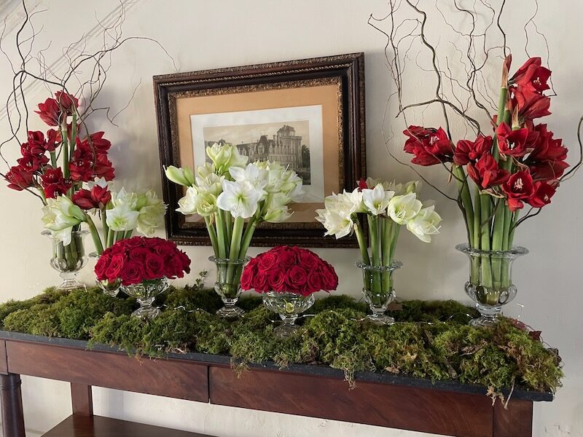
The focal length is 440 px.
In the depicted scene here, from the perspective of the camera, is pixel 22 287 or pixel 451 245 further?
pixel 22 287

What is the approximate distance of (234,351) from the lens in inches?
36.6

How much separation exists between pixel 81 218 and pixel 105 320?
0.96ft

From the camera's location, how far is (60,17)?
137 centimetres

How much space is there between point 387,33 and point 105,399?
1448 millimetres

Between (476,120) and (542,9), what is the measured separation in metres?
0.27

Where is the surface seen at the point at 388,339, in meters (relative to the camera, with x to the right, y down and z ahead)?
(0.20, 0.24, 0.88)

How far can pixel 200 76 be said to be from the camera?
1206mm

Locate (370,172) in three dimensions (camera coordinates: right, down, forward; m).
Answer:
(0.20, -0.12, 1.13)

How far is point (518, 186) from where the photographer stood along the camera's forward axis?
81 centimetres

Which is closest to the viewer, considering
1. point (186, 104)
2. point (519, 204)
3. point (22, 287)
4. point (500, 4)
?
point (519, 204)

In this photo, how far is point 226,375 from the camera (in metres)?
0.95

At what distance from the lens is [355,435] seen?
48.5 inches

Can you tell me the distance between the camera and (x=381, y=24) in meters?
1.09

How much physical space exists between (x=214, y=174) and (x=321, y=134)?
0.30m

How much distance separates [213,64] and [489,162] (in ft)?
2.57

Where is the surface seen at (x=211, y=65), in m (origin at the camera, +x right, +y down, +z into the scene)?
(-0.22, -0.43, 1.23)

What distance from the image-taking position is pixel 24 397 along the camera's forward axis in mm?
1594

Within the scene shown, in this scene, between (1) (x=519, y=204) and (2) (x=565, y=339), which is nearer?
(1) (x=519, y=204)

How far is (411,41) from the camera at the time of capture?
3.51 feet

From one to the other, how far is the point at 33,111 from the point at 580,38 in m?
1.55

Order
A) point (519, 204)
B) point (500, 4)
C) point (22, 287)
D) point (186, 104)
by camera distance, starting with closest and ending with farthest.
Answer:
point (519, 204) → point (500, 4) → point (186, 104) → point (22, 287)

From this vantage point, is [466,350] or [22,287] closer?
[466,350]
